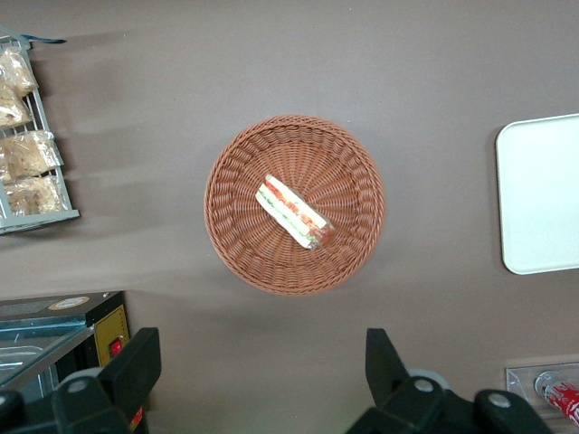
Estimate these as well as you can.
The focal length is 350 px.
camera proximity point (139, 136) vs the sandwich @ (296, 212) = the sandwich @ (296, 212)
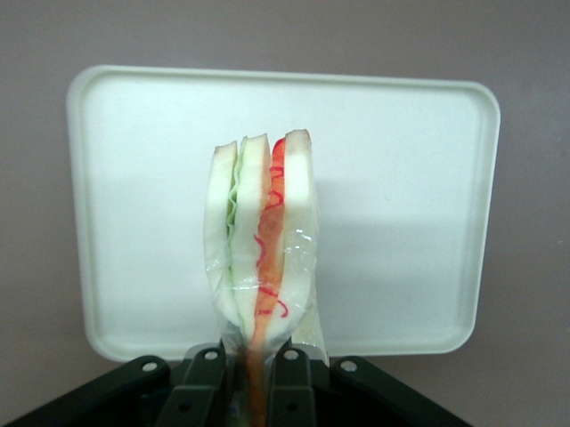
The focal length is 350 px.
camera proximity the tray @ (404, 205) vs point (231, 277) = point (231, 277)
